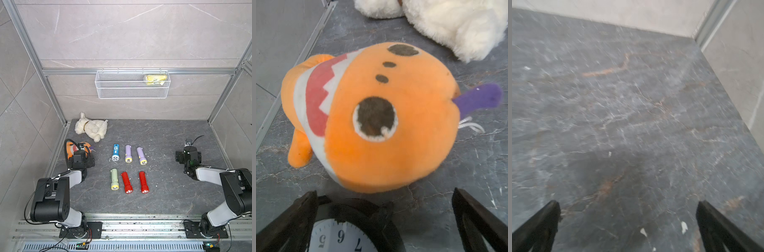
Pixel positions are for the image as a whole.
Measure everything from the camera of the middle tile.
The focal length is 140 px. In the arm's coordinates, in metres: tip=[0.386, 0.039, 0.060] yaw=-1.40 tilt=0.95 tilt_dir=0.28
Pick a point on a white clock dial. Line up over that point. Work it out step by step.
White clock dial: at (340, 238)
Going straight down, the gripper lands at: (392, 199)
Error right in the picture: about -0.034 m
Error up in the picture: about -0.022 m
Picture right, in the arm's axes = (cos(yaw), sin(yaw)) = (cos(-1.40), sin(-1.40)) = (0.170, -0.985)
Picture up, in the arm's axes = (-sin(yaw), cos(yaw)) = (0.985, 0.170)
Move = error right * picture right + error up * picture up = -0.034 * (0.170, -0.985) + (-0.022) * (0.985, 0.170) = (-0.027, 0.030) m
Goal = tip + move = (0.386, 0.039) + (-0.027, 0.030) = (0.359, 0.069) m
Length of the move = sqrt((-0.027)^2 + 0.030^2) = 0.040 m
Already lined up (within 0.02 m)? 0.040 >= 0.02, so no
